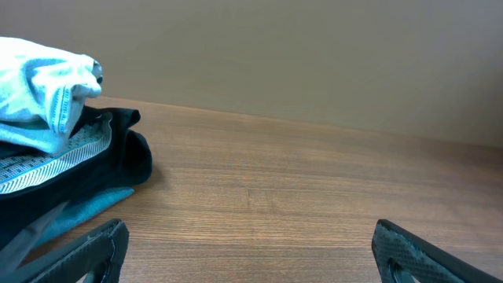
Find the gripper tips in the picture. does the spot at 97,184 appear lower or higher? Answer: Higher.
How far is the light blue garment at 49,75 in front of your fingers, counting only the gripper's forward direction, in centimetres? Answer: 16.2 centimetres.
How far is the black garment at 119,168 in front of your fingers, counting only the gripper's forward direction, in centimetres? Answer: 18.8 centimetres.
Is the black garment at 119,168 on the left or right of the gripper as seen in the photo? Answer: Left.
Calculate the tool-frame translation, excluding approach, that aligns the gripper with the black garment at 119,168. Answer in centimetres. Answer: Left 15.8 centimetres, then down 9.1 centimetres.
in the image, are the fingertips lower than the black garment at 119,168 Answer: Yes.
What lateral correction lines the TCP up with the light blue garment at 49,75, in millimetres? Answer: Left 184 millimetres.
